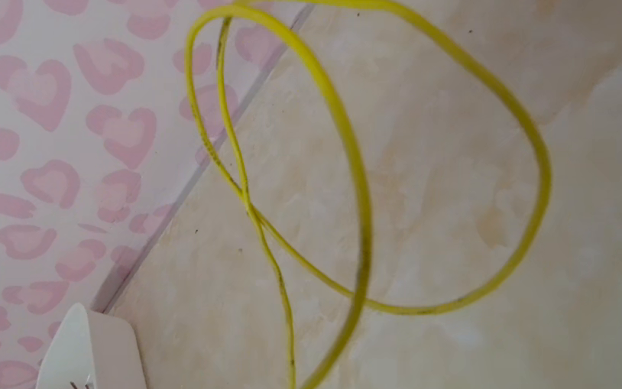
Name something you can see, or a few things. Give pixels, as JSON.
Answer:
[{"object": "cable", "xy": [362, 176]}]

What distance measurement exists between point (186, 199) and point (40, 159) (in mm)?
154

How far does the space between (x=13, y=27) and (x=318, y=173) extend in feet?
0.91

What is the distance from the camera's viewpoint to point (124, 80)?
46.0 cm

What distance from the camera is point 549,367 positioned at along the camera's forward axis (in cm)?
25.9

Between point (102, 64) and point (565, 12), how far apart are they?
0.35 meters

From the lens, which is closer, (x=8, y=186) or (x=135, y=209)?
(x=8, y=186)

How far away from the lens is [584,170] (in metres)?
0.27

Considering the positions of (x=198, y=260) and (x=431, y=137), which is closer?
(x=431, y=137)

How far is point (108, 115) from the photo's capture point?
1.560 ft

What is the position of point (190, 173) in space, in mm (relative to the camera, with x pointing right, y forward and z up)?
(-136, 559, 22)

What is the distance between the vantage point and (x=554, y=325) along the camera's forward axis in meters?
0.26

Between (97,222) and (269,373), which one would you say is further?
(97,222)

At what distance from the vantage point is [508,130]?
0.30 meters

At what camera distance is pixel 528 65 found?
303mm

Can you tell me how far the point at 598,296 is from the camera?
0.25 metres

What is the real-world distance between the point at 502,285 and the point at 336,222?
11.9 centimetres

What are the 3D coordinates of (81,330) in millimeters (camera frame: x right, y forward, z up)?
(-262, 541, -146)
